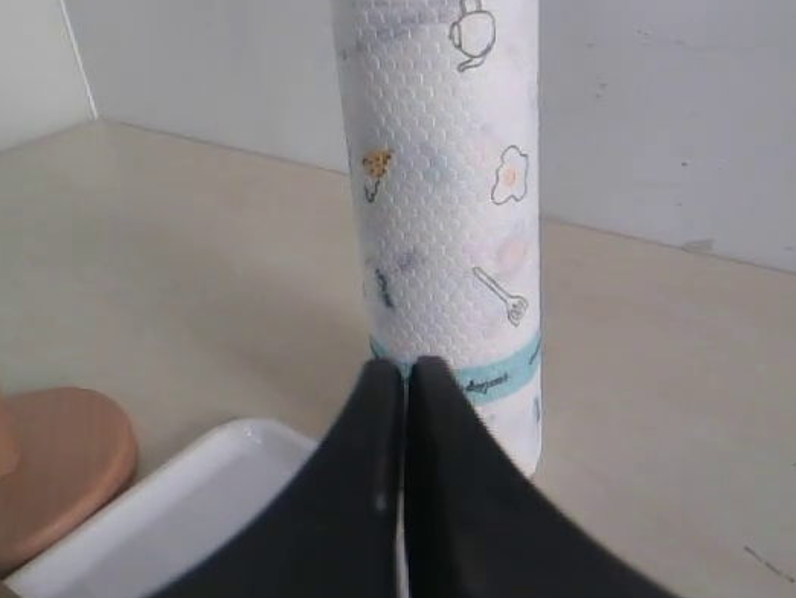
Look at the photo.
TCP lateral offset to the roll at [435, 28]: 1.1 cm to the right
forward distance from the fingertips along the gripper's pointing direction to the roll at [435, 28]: 16.4 cm
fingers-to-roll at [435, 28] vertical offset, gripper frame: 4.0 cm up
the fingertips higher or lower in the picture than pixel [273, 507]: higher
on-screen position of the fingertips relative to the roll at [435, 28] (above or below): below
